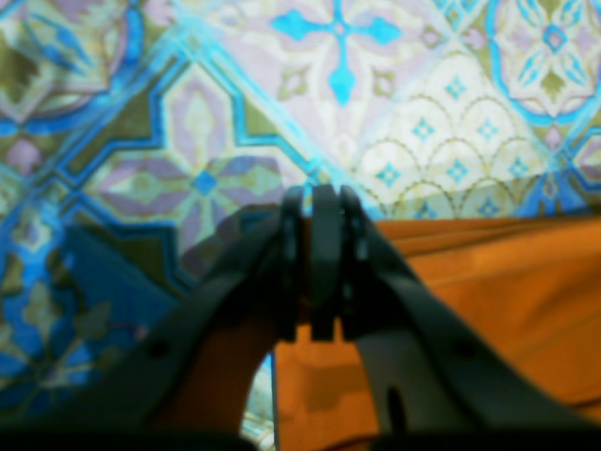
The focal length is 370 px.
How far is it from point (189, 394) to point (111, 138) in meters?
0.112

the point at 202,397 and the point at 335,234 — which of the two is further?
the point at 335,234

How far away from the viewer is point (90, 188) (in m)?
0.140

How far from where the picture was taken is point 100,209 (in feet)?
0.464

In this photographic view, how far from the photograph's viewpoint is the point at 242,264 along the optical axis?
0.088 meters

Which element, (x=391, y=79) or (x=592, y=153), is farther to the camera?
(x=592, y=153)

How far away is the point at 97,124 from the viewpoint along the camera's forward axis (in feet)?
0.458

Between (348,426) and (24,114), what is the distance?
17.2cm

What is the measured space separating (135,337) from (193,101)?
0.095 meters

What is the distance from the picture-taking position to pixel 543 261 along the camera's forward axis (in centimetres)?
18.3

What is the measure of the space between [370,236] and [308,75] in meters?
0.093

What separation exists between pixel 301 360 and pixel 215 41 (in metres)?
0.133

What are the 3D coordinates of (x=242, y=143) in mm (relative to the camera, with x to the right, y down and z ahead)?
(-24, -34, 154)

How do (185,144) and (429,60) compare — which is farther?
(429,60)

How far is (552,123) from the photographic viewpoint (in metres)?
0.195

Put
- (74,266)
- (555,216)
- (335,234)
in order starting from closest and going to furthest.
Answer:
(335,234), (74,266), (555,216)

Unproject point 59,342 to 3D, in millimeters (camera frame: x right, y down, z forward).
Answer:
(-89, 43, 140)

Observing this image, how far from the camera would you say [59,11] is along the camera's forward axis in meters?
0.134

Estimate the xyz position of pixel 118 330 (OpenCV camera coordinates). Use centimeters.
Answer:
(-7.0, 4.1, 14.4)

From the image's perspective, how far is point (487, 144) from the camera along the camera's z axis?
0.185m

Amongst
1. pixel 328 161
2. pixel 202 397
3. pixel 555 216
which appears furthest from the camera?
pixel 555 216

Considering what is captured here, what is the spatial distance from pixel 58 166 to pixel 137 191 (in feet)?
0.089

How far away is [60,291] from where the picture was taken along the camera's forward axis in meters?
0.139
